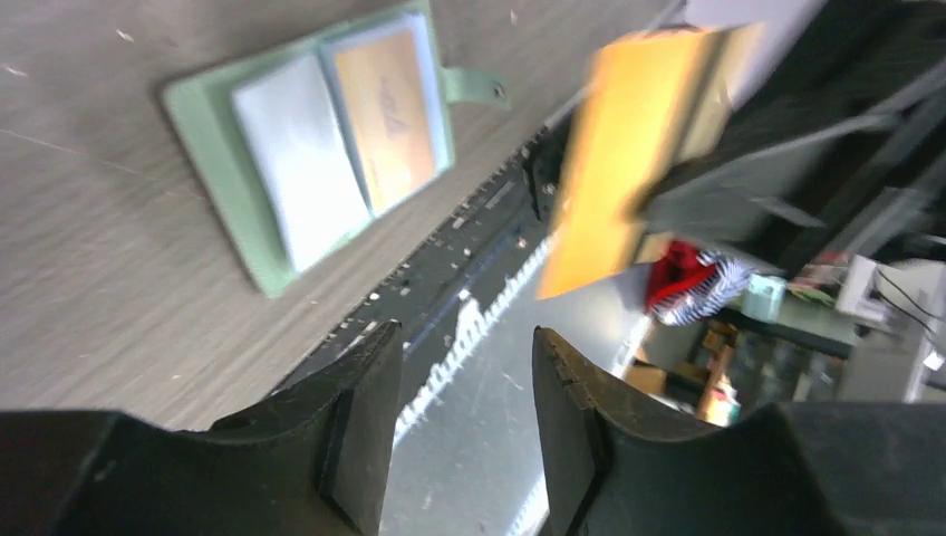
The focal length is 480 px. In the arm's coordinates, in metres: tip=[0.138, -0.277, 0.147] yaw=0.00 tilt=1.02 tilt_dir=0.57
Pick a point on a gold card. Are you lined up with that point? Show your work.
Gold card: at (376, 67)
Where the gripper would land if lowered vertically: (237, 244)
Gap right in the picture ~ 0.082 m
Gap up in the picture ~ 0.075 m
Picture right, in the arm's axes = (cos(yaw), sin(yaw)) = (cos(0.00), sin(0.00)) = (1.000, 0.000)
Picture up, in the arm's axes = (-sin(yaw), cos(yaw)) = (0.000, 1.000)
Move = gap right * picture right + gap up * picture up = 0.082 * (1.000, 0.000) + 0.075 * (0.000, 1.000) = (0.082, 0.075) m
Target = tip + move = (0.138, -0.277) + (0.082, 0.075) = (0.220, -0.202) m
Length of the move = sqrt(0.082**2 + 0.075**2) = 0.111 m
Lined up (within 0.02 m)? 0.111 >= 0.02, so no
